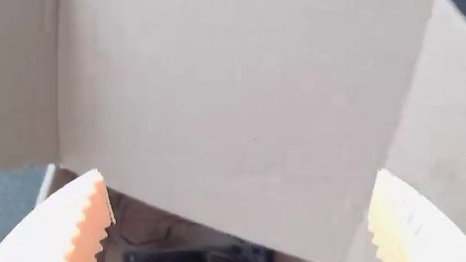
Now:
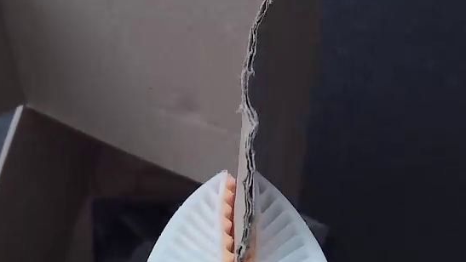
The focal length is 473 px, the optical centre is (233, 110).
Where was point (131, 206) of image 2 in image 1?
[168, 255]
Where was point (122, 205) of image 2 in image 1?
[158, 254]
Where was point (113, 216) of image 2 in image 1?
out of view
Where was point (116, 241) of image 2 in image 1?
out of view
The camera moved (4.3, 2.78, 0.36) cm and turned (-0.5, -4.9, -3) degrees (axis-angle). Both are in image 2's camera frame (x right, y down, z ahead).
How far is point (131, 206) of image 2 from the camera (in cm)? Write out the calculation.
Same point in image 1: (168, 255)
Lens distortion: too large to triangulate
Depth by eye ≈ 28.9 cm
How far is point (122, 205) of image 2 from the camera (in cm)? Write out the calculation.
Same point in image 1: (158, 254)
Lens distortion: too large to triangulate
Depth by eye ≈ 29.0 cm
